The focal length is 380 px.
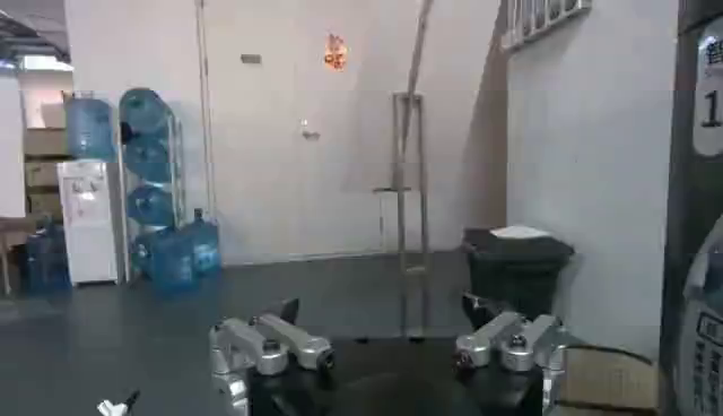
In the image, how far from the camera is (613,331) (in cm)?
147.3

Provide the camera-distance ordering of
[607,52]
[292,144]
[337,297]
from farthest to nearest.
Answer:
[292,144], [337,297], [607,52]

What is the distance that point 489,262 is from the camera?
1663 millimetres

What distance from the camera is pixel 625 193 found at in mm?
1389

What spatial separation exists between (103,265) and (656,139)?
138.81 inches

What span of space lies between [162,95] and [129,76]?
29.1 cm

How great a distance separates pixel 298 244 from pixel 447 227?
1353 mm

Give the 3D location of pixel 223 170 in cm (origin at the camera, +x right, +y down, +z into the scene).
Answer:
(-122.9, -38.9, 321.0)

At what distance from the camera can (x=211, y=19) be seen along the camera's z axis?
10.111 ft

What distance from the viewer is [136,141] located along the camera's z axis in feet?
10.013

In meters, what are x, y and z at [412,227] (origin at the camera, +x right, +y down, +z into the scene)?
(0.411, 0.108, 3.287)

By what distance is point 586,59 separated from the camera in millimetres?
1491

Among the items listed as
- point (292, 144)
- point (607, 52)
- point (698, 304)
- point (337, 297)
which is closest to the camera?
point (698, 304)

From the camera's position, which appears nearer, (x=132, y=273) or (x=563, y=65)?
(x=563, y=65)

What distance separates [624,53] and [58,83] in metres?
4.417

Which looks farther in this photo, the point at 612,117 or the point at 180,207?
the point at 180,207

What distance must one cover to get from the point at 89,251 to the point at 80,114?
1.076 metres

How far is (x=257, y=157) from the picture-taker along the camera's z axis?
3241 millimetres

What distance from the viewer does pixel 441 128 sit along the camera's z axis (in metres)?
1.584

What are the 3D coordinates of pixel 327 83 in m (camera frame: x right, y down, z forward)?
(-0.339, -1.148, 3.249)

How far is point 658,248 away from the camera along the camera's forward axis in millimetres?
1288

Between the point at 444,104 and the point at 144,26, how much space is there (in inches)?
110.35

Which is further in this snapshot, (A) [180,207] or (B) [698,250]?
(A) [180,207]
